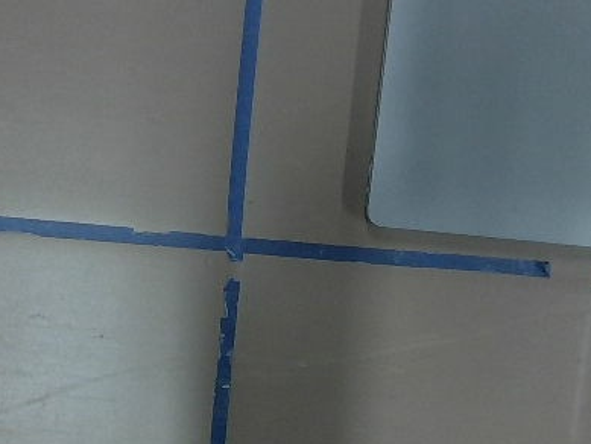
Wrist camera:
(1) the depth at the spot at <362, 31>? Reply in plain English.
Solution: I'd say 44.3 cm.
(2) What's the distance from my viewpoint to the spot at <316, 271>? Reply in plain English.
Solution: Roughly 45.0 cm from the viewpoint.
(3) depth of the spot at <410, 60>
Reply in plain English.
Solution: Roughly 44.3 cm.
(4) Check: the spot at <9, 277> nearer than 20 cm to camera? Return a boolean.
Solution: False
(5) For this image, determine the depth of the spot at <330, 9>. Reply in plain English.
Solution: Its depth is about 44.0 cm.
